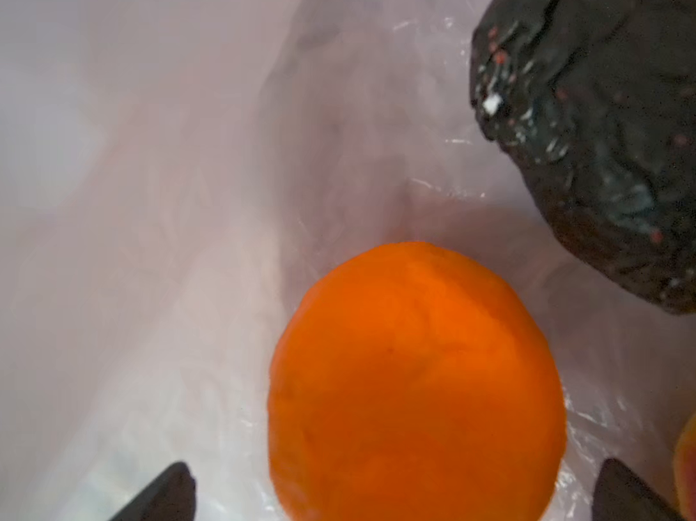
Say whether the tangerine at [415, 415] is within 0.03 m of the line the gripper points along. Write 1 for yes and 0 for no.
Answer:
1
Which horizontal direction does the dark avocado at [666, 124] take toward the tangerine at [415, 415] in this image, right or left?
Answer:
Left.
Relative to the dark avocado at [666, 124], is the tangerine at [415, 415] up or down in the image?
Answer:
Down.
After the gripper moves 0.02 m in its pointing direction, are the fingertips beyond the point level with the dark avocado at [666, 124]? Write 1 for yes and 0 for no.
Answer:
1
